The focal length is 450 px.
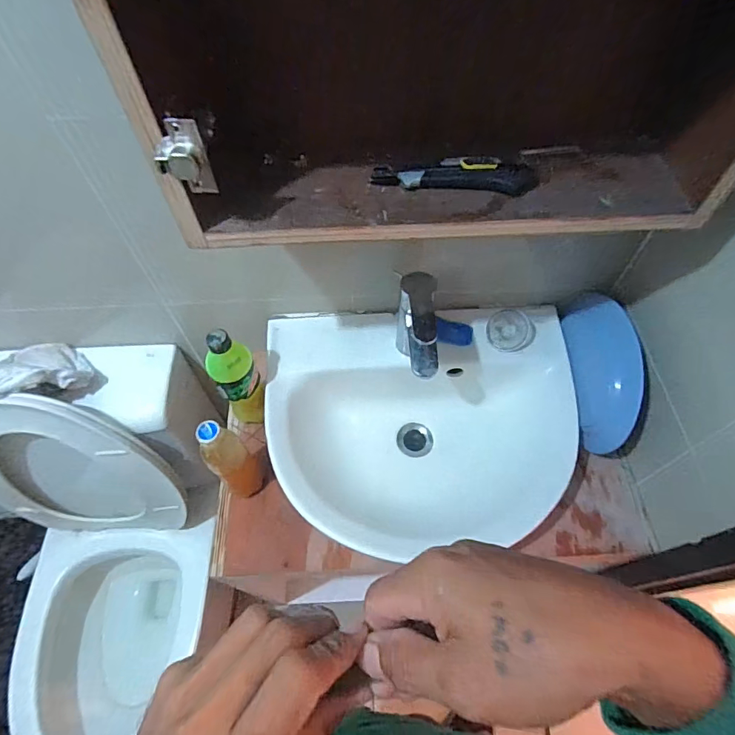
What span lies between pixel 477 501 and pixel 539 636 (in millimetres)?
521

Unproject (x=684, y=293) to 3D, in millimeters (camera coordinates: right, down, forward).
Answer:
(408, -96, 581)

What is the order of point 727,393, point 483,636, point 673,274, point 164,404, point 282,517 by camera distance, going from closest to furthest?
point 483,636 < point 727,393 < point 673,274 < point 282,517 < point 164,404

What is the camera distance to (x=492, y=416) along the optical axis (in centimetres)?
76.8

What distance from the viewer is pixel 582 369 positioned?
27.02 inches

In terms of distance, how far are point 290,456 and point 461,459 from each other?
0.935ft

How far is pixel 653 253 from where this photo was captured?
63.1 cm

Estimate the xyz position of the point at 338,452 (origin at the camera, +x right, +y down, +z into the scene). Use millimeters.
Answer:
(-49, 141, 752)

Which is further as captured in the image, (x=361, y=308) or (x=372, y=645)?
(x=361, y=308)

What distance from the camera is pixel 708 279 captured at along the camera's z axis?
21.40 inches

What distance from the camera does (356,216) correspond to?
17.13 inches

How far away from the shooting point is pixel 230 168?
1.471ft

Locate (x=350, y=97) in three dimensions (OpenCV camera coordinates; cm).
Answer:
(-1.7, -27.5, 45.9)

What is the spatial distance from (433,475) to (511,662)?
573mm

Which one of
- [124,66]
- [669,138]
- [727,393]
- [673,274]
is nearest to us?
[124,66]

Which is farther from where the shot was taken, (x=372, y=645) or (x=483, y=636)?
(x=372, y=645)

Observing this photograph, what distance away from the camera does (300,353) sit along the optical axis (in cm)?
72.8

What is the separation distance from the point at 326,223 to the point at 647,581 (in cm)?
63.6

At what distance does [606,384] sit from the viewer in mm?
644

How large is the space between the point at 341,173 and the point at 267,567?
1.786 ft

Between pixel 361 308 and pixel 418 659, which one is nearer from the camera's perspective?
pixel 418 659

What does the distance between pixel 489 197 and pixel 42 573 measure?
1.119 metres

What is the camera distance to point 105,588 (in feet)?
3.512
